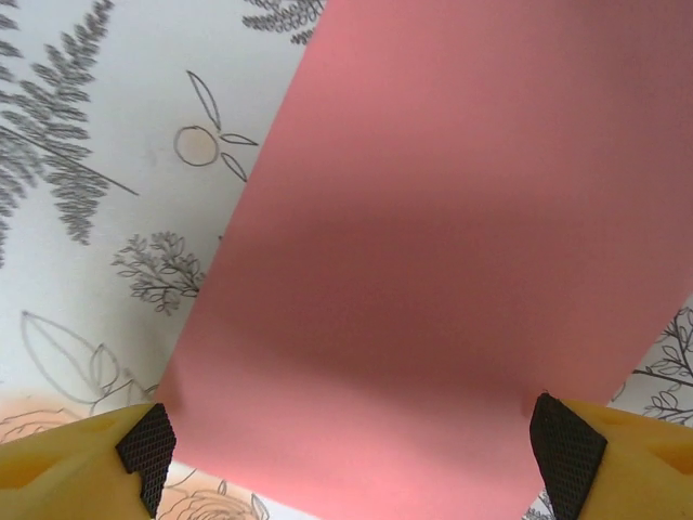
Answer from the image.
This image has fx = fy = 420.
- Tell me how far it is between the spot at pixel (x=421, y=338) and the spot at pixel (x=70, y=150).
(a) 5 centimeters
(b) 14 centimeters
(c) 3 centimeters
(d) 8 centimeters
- (d) 8 centimeters
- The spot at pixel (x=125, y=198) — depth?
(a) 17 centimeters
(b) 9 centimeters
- (b) 9 centimeters
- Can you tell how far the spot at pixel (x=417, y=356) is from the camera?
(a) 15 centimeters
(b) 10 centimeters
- (b) 10 centimeters
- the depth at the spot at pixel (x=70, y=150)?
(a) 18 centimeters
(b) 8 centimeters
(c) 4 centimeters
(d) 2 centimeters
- (b) 8 centimeters
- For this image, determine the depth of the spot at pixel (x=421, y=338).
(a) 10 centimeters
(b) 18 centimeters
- (a) 10 centimeters
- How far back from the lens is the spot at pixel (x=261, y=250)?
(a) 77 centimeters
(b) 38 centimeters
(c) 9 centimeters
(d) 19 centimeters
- (c) 9 centimeters
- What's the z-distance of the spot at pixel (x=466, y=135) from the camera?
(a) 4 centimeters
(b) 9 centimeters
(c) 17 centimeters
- (b) 9 centimeters
